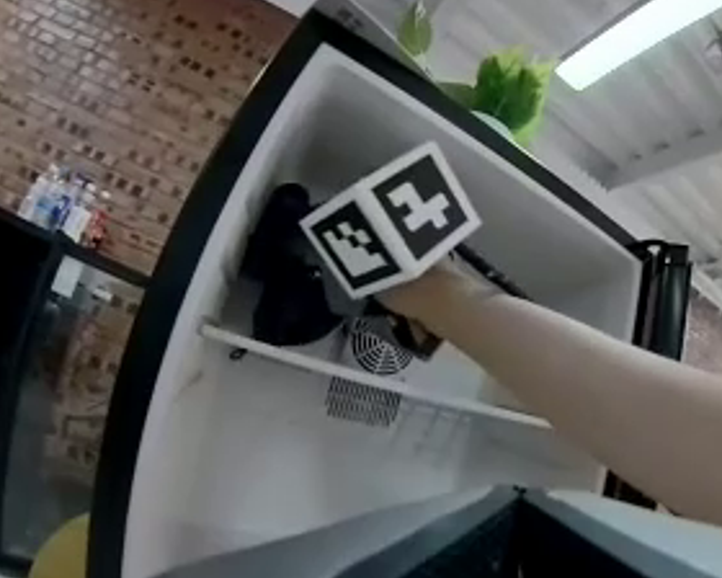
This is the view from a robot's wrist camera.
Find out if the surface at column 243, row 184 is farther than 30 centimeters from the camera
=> no
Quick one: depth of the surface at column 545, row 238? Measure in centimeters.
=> 37.2 centimeters
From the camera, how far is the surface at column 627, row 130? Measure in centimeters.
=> 208.9 centimeters
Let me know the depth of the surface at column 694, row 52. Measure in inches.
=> 53.2 inches
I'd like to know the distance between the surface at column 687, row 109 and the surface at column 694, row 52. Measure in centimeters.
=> 44.5 centimeters
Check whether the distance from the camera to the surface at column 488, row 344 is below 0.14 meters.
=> no
